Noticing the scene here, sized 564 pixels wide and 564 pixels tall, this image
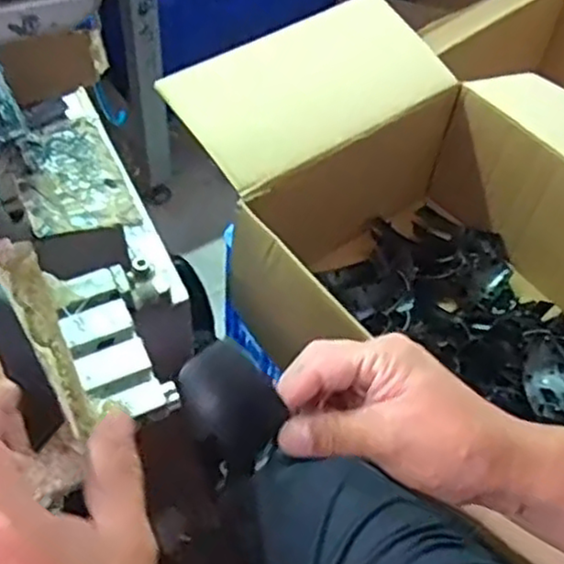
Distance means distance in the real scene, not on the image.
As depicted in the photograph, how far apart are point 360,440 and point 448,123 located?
64.5 centimetres

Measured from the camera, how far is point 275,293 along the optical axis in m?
0.743

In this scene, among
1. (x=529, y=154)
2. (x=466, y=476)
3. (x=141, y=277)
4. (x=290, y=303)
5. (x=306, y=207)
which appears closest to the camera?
(x=466, y=476)

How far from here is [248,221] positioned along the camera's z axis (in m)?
0.752

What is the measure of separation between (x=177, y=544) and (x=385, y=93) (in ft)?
2.266

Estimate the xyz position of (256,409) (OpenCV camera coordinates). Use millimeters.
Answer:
(-14, 69, 382)

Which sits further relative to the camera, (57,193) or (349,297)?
(349,297)

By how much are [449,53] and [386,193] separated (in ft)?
2.902

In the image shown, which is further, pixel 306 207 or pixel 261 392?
pixel 306 207

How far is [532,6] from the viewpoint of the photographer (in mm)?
1567

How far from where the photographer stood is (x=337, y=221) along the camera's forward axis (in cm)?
106.1

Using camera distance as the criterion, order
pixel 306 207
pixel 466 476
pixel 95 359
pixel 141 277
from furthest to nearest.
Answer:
pixel 306 207 > pixel 141 277 > pixel 95 359 > pixel 466 476

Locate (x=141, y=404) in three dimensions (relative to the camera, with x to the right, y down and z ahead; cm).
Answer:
(-9.1, 8.0, 45.8)

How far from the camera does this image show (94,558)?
29.5 centimetres

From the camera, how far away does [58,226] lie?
0.518 meters

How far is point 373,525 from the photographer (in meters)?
0.605

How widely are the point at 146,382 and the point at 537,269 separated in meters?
0.624

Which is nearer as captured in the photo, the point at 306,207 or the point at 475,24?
the point at 306,207

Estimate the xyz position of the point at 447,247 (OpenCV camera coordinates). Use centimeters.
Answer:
(22.6, -4.8, 95.9)

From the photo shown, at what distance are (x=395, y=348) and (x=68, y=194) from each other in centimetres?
29.0

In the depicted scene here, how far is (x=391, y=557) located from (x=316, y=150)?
0.441m

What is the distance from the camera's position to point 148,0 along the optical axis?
118.1 cm

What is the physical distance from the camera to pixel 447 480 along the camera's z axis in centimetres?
36.6
